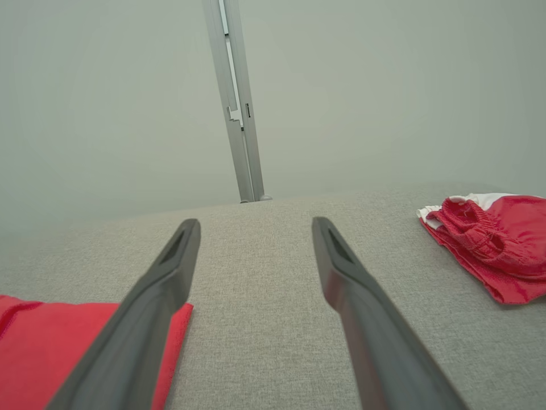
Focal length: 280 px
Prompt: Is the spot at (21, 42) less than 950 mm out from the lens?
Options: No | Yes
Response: Yes

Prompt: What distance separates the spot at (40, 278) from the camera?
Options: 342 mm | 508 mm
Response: 342 mm

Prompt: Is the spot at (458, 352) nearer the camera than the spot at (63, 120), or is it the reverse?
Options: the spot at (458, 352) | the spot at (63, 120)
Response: the spot at (458, 352)

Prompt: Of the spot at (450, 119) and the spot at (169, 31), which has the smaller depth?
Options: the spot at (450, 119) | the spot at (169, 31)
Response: the spot at (169, 31)

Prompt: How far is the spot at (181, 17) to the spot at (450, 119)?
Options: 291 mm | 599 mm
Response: 599 mm

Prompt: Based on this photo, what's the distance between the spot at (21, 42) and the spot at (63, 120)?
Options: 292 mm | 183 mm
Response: 183 mm

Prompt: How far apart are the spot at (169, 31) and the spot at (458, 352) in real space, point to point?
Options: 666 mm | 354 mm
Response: 666 mm

